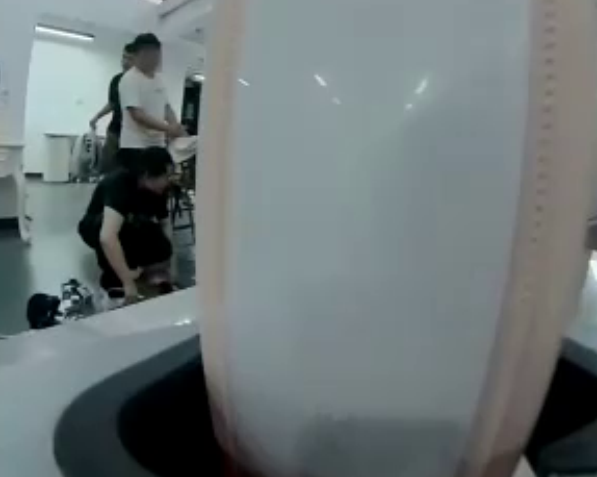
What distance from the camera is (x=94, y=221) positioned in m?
1.625

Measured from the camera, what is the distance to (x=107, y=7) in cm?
346.0

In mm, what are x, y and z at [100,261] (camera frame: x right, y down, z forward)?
(-1109, 165, 1737)

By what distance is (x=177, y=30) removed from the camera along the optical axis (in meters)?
3.777

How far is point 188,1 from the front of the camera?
10.746 ft

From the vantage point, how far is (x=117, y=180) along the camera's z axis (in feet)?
5.506

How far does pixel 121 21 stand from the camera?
371.0 cm

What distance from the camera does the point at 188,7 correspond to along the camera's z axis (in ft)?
10.966

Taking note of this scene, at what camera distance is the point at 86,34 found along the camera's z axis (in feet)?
12.635

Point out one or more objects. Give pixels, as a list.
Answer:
- box [392, 159]
